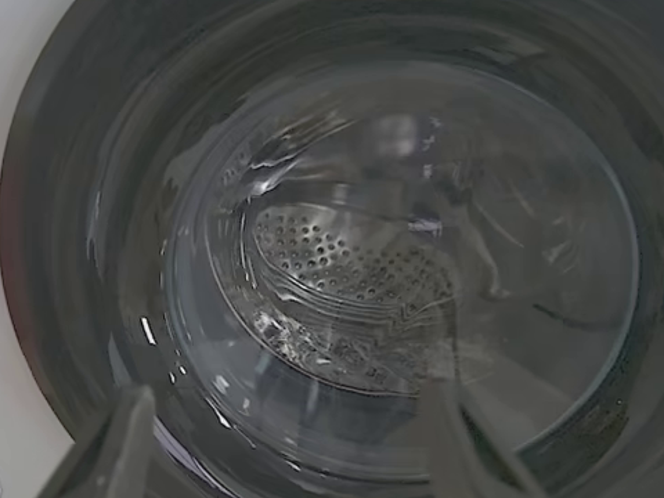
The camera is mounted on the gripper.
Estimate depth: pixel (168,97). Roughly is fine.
17in or so.
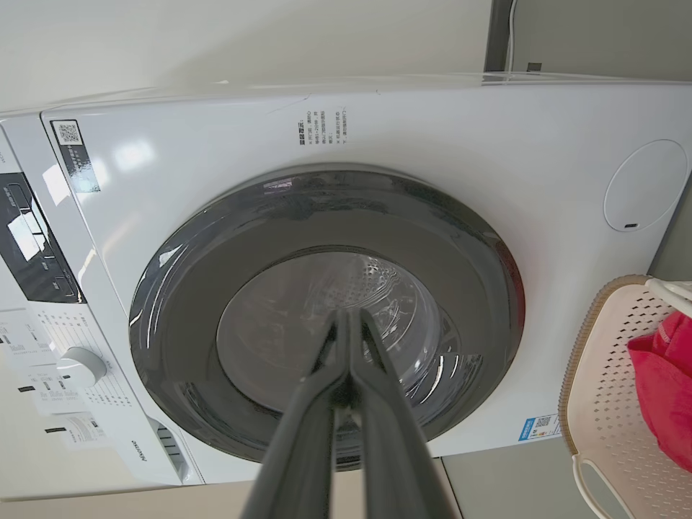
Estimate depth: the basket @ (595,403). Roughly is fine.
20in or so.
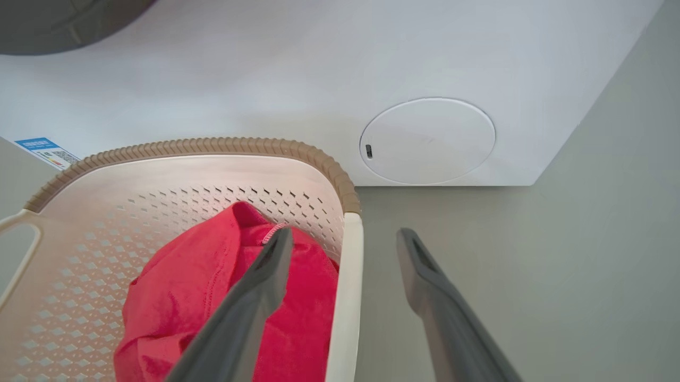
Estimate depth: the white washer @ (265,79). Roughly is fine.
9in or so.
